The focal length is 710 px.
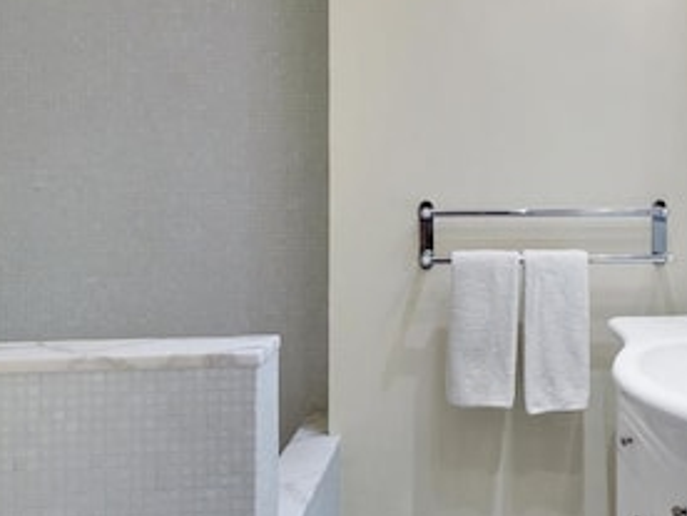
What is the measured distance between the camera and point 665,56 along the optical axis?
187cm

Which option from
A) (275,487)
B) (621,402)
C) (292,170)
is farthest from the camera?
(292,170)

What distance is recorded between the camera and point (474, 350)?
1871mm

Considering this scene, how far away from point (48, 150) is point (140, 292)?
511mm

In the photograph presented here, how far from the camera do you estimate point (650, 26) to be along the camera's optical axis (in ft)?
6.14

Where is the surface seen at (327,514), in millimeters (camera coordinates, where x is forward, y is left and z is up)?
(1885, 21, -639)

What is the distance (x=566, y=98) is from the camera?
192cm

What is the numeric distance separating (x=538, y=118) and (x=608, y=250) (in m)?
0.43

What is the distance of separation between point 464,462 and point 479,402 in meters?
0.23

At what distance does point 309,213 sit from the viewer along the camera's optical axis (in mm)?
2379

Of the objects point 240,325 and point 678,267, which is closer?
point 678,267

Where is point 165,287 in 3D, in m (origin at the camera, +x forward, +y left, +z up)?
(2.44, 0.52, -0.09)

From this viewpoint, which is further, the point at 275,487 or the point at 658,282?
the point at 658,282

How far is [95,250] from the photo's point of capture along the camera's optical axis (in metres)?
2.47

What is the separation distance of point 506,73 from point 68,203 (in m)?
1.41

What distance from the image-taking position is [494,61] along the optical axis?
194 centimetres

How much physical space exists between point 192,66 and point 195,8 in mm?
178

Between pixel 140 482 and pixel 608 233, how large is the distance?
132 cm

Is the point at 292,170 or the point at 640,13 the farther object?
the point at 292,170

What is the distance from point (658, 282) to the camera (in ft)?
6.26

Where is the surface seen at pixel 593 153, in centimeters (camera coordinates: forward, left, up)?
(191, -71, 30)

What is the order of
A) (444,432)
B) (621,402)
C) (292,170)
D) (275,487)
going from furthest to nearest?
(292,170)
(444,432)
(621,402)
(275,487)

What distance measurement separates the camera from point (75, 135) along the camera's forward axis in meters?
2.45
